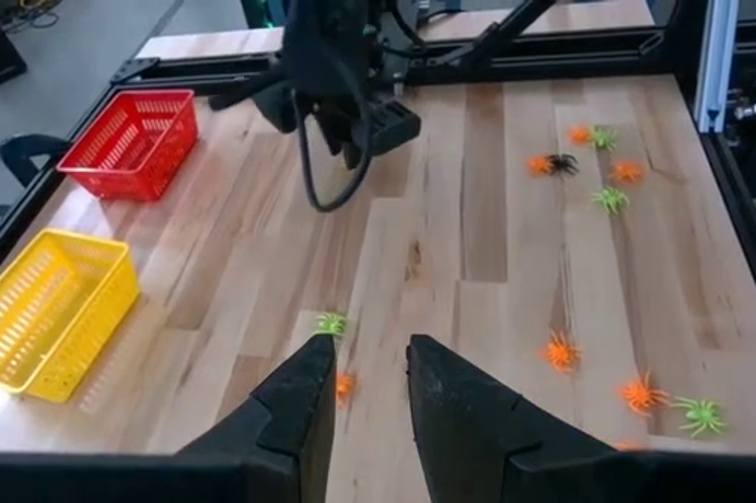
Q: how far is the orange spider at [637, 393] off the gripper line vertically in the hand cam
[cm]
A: down by 14.0
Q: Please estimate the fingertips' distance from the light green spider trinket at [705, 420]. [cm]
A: 33.2
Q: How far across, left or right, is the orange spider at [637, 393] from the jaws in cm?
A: right by 20.5
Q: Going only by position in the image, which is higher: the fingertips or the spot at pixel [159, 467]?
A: the fingertips
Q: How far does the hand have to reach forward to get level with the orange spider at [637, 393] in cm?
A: 19.7
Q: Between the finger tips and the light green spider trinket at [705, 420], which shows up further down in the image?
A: the light green spider trinket at [705, 420]
